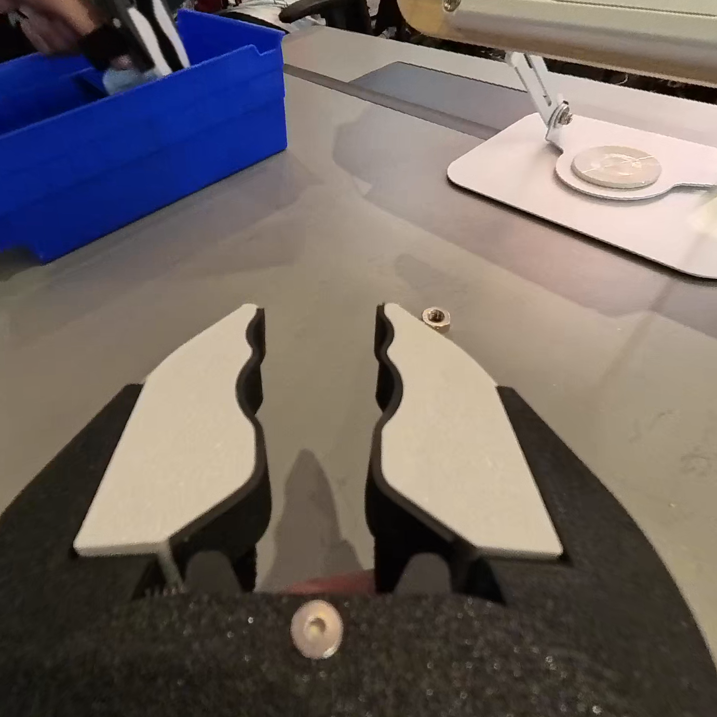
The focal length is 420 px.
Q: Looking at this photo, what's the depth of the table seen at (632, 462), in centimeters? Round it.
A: 21 cm
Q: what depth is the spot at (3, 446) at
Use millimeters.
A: 228 mm
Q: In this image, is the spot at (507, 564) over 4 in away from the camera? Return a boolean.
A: false
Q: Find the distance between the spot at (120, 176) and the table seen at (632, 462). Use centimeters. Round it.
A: 40 cm
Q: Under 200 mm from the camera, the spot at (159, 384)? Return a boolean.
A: true
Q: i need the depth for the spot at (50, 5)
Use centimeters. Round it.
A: 29 cm
